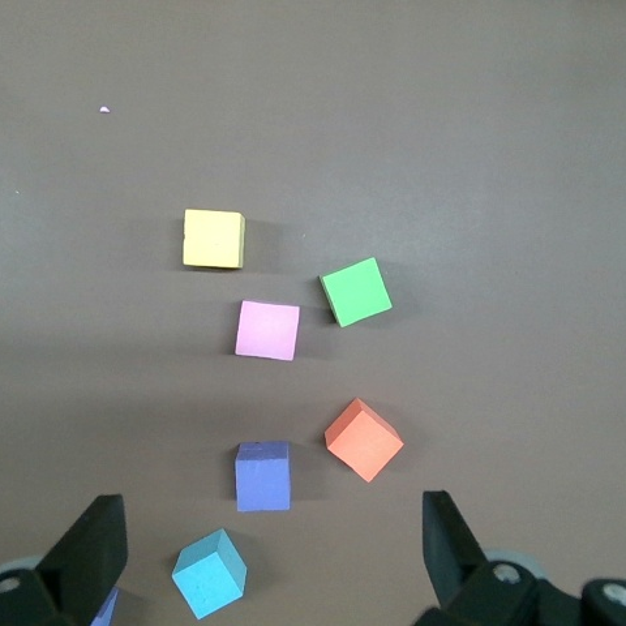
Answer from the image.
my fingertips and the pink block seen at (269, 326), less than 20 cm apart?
No.
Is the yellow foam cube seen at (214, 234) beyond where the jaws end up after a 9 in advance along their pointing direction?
Yes.
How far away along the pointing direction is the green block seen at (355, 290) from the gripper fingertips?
About 38.7 cm.
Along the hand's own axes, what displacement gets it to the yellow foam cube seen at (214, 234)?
Left by 8.3 cm, up by 10.1 cm and forward by 37.9 cm.
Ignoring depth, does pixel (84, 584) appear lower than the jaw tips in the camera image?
Yes.
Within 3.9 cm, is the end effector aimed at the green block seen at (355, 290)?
No.
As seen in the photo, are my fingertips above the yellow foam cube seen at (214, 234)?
No.
